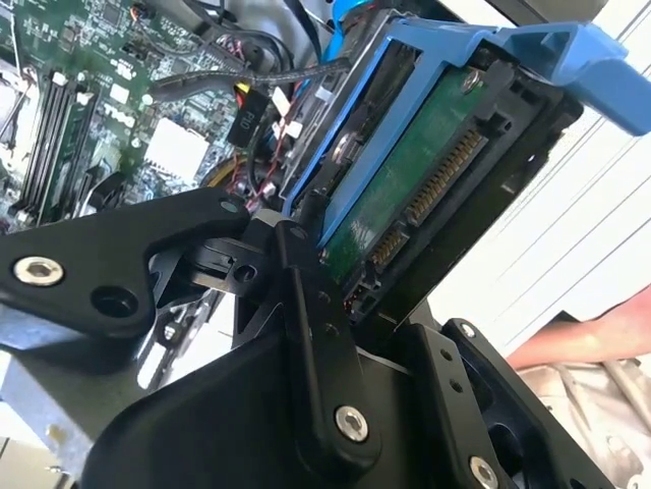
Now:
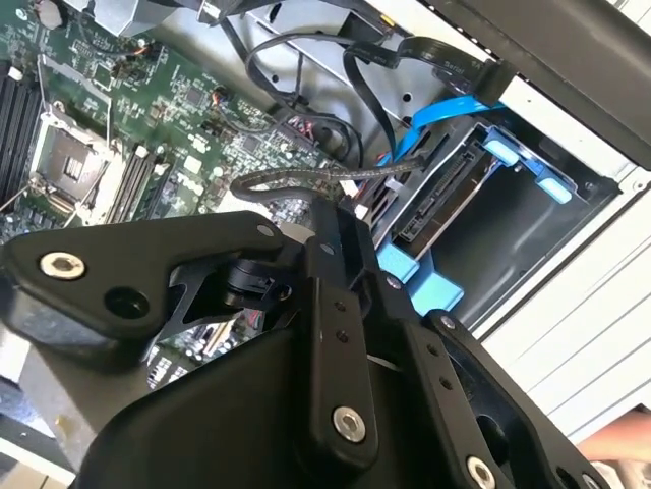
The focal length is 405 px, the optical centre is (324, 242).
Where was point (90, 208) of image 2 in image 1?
[10, 148]
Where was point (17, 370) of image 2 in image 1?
on the gripper
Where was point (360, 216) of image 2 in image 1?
[295, 136]
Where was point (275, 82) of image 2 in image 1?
out of view
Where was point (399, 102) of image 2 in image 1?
[322, 4]
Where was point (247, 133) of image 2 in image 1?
[174, 56]
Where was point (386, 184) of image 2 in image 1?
[315, 94]
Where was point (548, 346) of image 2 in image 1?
[485, 262]
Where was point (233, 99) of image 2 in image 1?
[155, 17]
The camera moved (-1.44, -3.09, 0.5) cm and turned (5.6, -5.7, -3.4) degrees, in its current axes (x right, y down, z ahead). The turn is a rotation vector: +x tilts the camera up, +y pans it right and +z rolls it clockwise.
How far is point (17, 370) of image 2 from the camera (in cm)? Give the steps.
Same point in image 1: it moves with the camera, so can't triangulate
Depth ≈ 6.8 cm
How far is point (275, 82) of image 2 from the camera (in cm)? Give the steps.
Same point in image 1: out of view, so can't triangulate
Depth ≈ 32.7 cm
